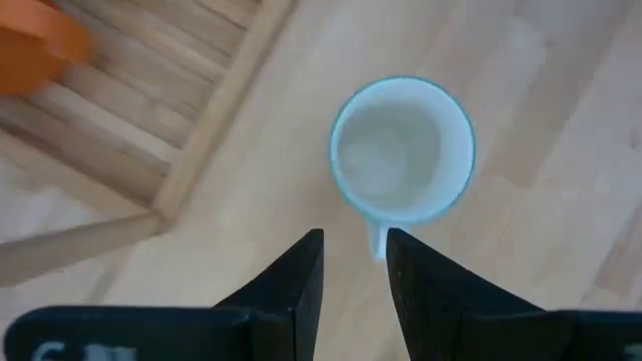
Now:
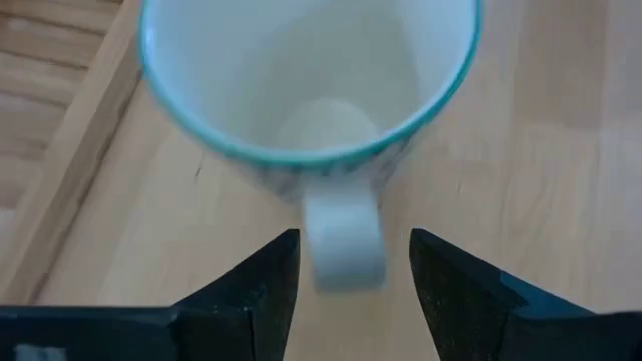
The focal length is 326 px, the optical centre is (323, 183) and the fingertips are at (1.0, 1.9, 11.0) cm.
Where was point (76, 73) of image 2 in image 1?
[226, 59]
